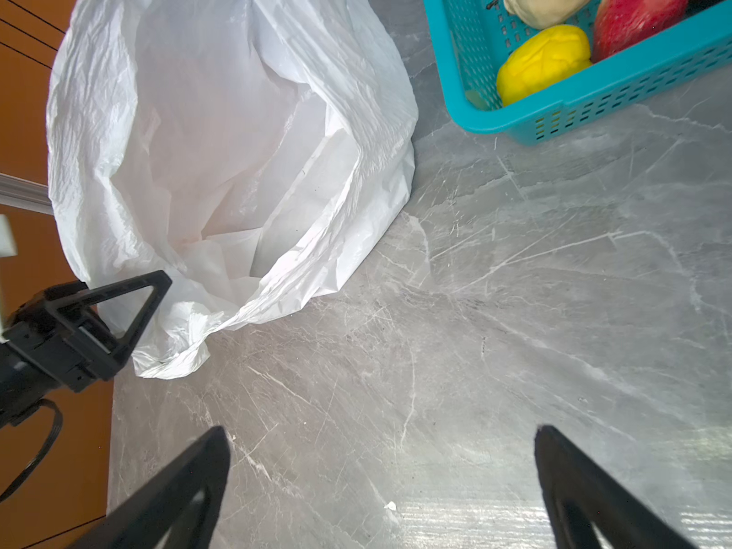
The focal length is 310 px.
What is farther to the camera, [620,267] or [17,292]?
[17,292]

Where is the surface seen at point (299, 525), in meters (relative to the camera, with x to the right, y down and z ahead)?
(-0.073, 0.264, 0.358)

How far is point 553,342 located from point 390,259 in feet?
0.561

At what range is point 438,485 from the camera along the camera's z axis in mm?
277

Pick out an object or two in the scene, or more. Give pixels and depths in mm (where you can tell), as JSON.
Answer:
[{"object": "bag", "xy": [237, 142]}, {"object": "apple", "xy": [637, 24], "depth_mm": 189}, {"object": "lemon", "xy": [543, 61], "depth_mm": 208}, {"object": "basket", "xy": [617, 81], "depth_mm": 150}]

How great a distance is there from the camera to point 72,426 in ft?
2.113

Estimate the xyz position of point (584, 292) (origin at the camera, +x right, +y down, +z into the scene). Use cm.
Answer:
(17.2, 1.3, 23.3)

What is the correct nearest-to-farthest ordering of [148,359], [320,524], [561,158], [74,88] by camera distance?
[74,88]
[561,158]
[148,359]
[320,524]

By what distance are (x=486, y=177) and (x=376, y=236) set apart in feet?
0.400

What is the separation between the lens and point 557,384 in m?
0.236

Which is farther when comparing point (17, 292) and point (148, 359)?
point (17, 292)

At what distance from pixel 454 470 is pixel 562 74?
30.5 centimetres

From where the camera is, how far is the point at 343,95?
0.723ft

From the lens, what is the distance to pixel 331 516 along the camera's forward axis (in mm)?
336

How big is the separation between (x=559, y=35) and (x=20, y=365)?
45.5cm

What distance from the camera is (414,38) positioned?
0.360 m

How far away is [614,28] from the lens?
197mm

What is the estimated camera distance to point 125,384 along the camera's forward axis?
0.649 m
